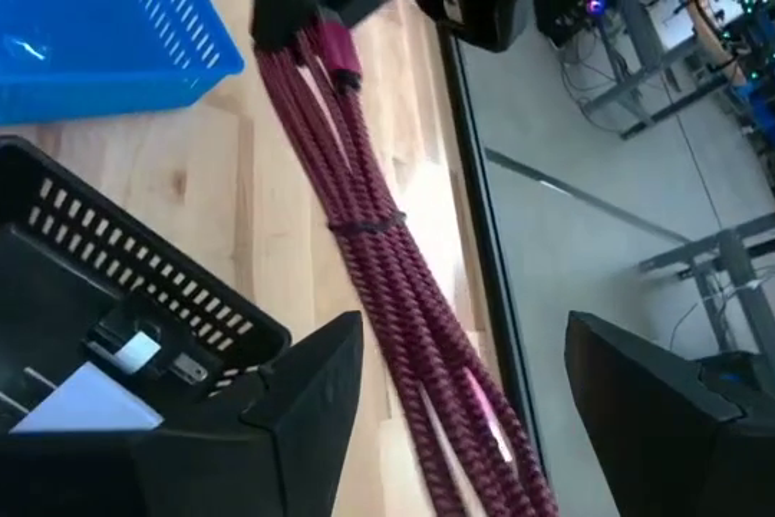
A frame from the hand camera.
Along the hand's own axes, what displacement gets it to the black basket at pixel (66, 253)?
19.4 centimeters to the left, 2.6 centimeters down, 12.2 centimeters forward

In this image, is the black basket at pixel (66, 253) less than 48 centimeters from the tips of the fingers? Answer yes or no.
yes

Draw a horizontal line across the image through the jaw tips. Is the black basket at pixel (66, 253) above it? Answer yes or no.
yes

